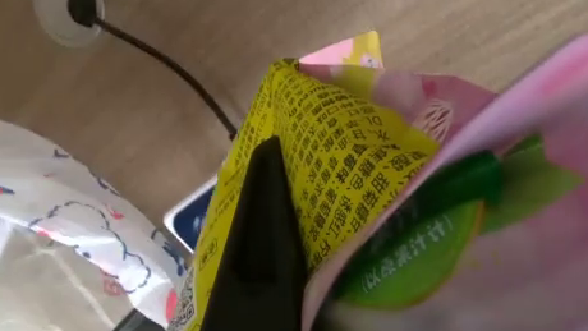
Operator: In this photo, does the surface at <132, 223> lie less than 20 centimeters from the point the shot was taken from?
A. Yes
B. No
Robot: B
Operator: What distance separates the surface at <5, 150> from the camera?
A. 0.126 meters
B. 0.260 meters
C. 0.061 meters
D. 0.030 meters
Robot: B
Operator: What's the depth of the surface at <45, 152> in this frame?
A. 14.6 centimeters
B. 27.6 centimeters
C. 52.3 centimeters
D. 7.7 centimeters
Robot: B
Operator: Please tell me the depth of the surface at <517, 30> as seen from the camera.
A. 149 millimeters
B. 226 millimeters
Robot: B
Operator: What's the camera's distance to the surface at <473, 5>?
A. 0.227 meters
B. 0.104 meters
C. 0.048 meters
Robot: A
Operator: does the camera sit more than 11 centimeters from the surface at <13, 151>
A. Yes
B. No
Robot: A
